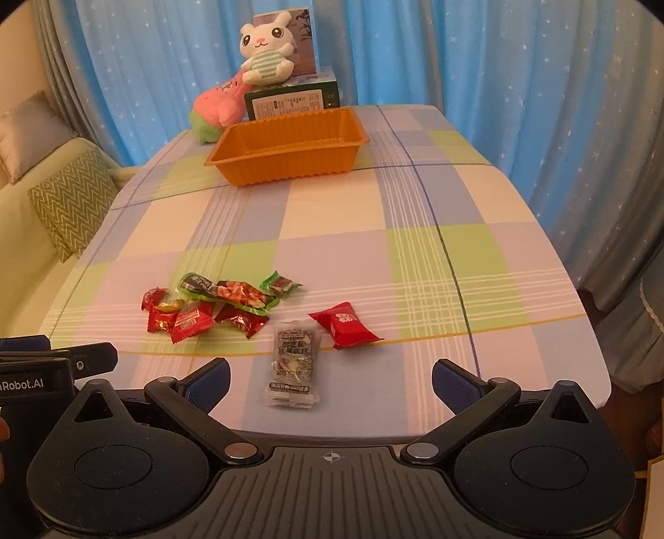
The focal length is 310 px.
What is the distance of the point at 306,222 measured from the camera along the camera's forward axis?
1.453ft

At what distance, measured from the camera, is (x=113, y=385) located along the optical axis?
289mm

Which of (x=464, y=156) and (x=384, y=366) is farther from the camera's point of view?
(x=464, y=156)

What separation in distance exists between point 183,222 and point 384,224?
0.333 m

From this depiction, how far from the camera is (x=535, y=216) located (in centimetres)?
101.8

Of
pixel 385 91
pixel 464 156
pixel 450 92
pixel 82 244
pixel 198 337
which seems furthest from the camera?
pixel 82 244

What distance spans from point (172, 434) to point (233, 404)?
9.30 inches

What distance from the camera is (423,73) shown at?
2.370ft

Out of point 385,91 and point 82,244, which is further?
point 82,244

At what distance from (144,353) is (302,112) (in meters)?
0.550

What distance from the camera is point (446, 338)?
29.7 cm

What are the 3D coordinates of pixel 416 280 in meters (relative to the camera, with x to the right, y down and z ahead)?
(0.099, -0.007, 0.350)

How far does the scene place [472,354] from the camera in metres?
0.281

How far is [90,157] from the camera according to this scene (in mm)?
1013

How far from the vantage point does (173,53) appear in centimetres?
80.8

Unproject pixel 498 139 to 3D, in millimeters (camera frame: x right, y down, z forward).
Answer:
(533, -468, 802)

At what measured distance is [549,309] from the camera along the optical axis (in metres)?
0.298

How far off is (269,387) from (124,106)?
1515 millimetres

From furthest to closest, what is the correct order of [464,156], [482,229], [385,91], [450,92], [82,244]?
[82,244] → [385,91] → [450,92] → [464,156] → [482,229]

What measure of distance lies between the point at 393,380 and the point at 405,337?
0.161ft

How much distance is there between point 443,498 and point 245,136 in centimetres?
70.0

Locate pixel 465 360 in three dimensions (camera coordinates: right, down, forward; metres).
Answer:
(0.132, 0.072, 0.278)

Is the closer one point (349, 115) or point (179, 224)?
point (179, 224)
